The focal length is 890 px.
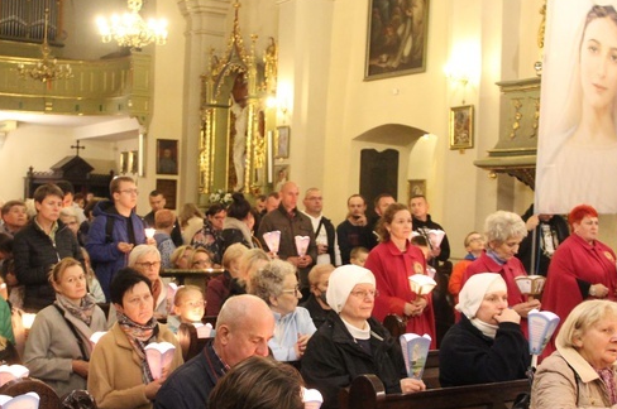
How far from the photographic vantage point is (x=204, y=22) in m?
16.2

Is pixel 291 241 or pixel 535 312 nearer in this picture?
pixel 535 312

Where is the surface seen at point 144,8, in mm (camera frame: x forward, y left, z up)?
(17047, 3115, 3734)

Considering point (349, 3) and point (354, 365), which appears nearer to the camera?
point (354, 365)

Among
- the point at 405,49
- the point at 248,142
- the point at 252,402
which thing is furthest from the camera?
the point at 248,142

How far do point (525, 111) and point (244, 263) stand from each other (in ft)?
16.2

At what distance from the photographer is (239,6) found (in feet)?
51.7

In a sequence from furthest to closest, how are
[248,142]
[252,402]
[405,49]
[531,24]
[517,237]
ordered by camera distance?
[248,142] → [405,49] → [531,24] → [517,237] → [252,402]

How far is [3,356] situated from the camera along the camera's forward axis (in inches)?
156

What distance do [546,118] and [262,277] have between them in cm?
385

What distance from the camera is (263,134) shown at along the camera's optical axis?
14803 mm

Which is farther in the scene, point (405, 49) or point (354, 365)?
point (405, 49)

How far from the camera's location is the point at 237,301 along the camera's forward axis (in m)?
3.09

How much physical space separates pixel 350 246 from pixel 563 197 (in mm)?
2419

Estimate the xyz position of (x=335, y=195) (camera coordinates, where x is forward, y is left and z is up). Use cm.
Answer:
(1346, -41, 14)

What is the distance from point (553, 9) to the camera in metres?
7.31

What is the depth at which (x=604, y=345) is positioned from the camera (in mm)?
3347

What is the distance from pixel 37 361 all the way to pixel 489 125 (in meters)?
7.21

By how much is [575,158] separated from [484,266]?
267 centimetres

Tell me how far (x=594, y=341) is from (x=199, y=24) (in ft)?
45.0

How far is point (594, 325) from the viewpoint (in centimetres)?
336

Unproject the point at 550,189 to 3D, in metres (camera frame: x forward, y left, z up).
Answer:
(7.40, -2.01, 0.12)

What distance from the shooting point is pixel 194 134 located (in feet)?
53.8
